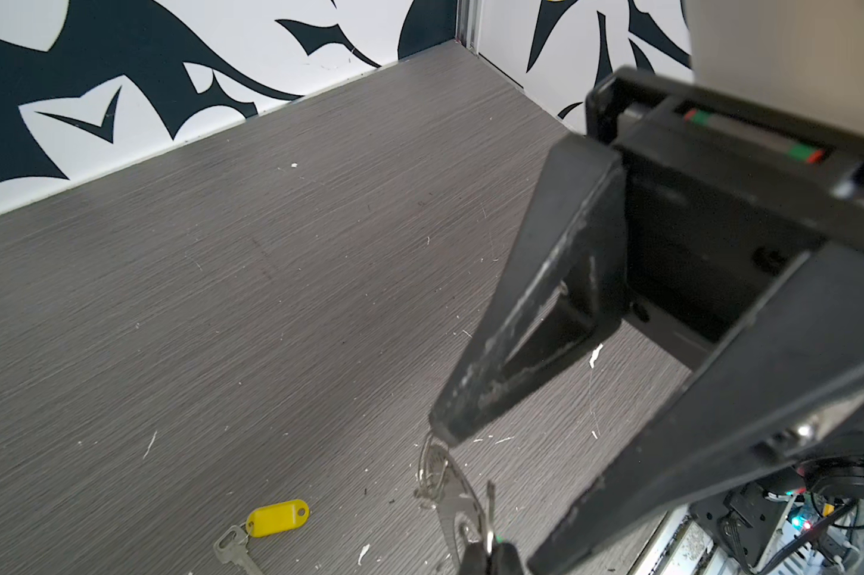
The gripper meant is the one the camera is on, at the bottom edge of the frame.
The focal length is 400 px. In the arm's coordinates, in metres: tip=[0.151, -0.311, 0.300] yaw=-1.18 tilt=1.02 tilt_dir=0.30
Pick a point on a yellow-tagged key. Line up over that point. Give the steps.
Yellow-tagged key: at (277, 518)
Going straight down, the gripper lands at: (483, 572)
Offset right in the image ~ -0.139 m
Offset up in the image ~ 0.054 m
Image right, in the arm's axes = (cos(yaw), sin(yaw)) = (cos(-1.18), sin(-1.18)) = (0.381, -0.925)
Image up, in the arm's axes = (-sin(yaw), cos(yaw)) = (0.925, 0.381)
Move = offset right * image right + offset up * image up = -0.139 * (0.381, -0.925) + 0.054 * (0.925, 0.381) = (-0.003, 0.149) m
Target = tip + move = (0.151, -0.311) + (-0.003, 0.149) = (0.148, -0.162) m
Length of the move = sqrt((-0.003)**2 + 0.149**2) = 0.149 m
Lined up before moving (within 0.02 m)? 0.149 >= 0.02, so no
